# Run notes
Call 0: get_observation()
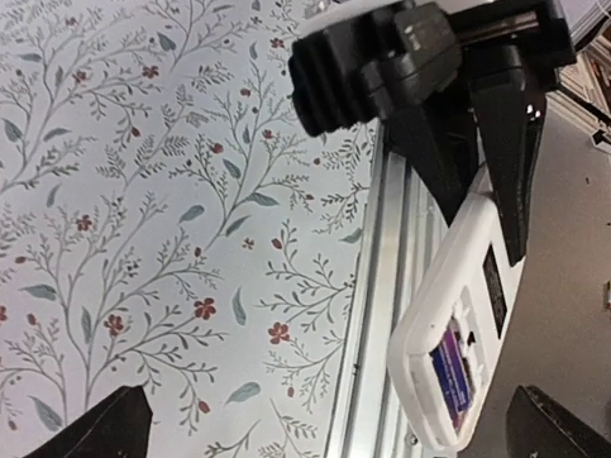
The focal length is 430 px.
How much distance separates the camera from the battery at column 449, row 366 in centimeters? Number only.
11.8

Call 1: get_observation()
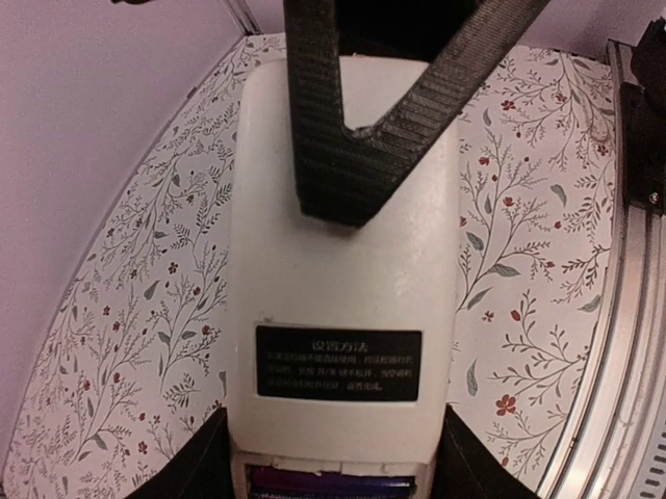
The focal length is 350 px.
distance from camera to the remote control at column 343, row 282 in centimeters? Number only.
7.5

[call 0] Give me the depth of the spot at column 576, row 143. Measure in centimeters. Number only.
64.4

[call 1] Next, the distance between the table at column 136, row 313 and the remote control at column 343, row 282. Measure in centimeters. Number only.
44.8

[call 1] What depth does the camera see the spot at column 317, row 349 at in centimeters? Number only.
7.5

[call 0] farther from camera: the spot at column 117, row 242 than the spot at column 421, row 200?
no

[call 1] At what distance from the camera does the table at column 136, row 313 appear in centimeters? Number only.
42.6

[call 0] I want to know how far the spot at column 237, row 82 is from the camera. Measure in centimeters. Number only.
44.1

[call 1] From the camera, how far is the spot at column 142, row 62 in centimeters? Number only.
53.9

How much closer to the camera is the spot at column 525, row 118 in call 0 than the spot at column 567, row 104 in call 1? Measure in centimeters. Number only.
21.2

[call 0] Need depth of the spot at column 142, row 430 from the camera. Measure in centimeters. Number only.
9.6

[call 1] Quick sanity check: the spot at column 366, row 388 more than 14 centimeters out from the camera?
no

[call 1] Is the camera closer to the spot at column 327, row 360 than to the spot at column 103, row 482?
yes

